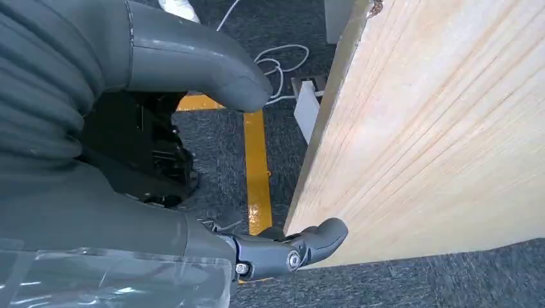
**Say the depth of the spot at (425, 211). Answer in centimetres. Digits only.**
31.2

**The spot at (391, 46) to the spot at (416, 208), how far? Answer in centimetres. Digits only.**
24.4

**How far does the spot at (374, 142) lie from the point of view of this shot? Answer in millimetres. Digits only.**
163

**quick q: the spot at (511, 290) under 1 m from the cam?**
yep

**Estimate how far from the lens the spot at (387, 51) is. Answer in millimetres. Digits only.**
103

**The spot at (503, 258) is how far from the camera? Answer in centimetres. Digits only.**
72.6

